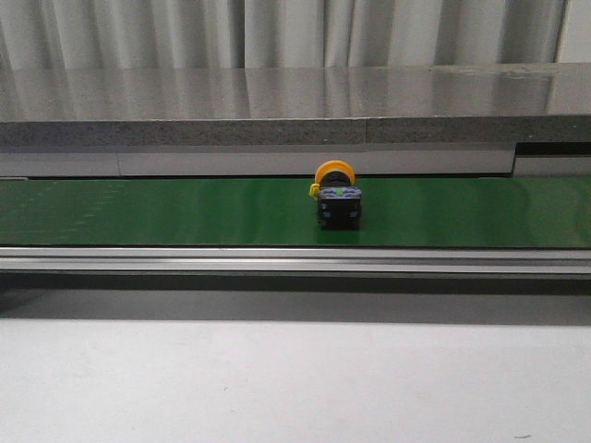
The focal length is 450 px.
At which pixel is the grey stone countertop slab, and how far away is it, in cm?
(94, 107), 131.5 cm
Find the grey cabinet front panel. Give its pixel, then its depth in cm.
(571, 160), 67.1 cm
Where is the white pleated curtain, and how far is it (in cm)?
(36, 35), 126.1 cm
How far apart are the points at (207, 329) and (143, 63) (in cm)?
109.3
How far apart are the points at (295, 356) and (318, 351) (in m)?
0.02
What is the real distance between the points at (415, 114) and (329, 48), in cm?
65.2
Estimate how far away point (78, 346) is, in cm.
35.2
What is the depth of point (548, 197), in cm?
42.7
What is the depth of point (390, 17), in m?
1.22
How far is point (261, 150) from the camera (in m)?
0.69
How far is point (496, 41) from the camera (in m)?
1.19
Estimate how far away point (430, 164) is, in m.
0.68
